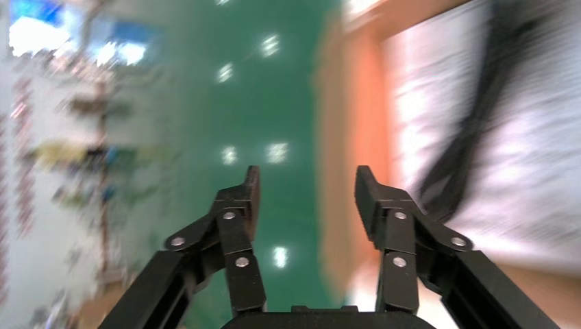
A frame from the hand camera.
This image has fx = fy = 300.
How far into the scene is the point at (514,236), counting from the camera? 8.9 inches
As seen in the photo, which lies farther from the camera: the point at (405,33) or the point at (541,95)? the point at (405,33)
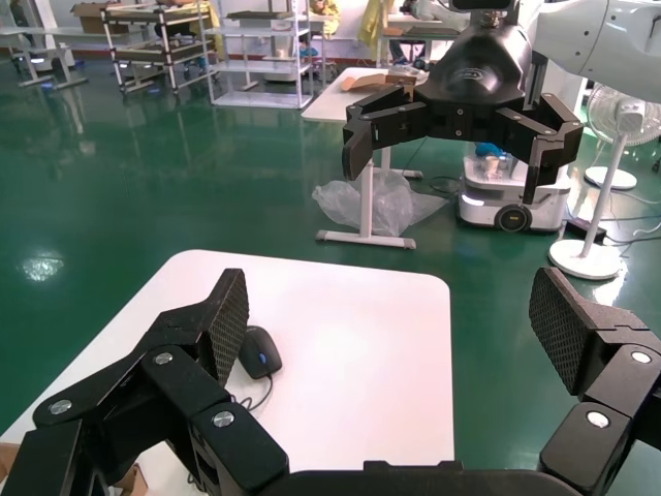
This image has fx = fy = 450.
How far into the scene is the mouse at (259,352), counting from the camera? 25.3 inches
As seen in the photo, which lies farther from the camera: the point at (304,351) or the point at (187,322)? the point at (304,351)
